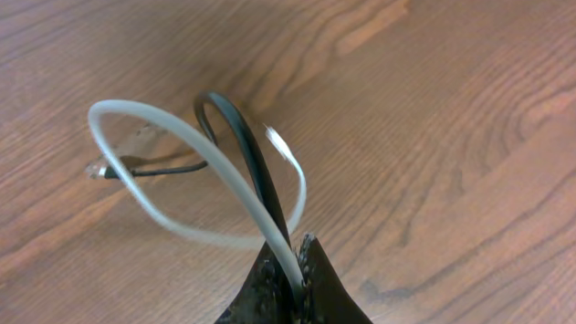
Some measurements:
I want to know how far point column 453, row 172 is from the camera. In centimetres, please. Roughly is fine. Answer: 29 cm
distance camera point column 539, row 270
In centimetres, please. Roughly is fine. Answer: 27 cm
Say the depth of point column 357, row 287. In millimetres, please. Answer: 256 mm
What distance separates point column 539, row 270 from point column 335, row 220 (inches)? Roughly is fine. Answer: 7 in
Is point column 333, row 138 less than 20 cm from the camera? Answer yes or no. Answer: no
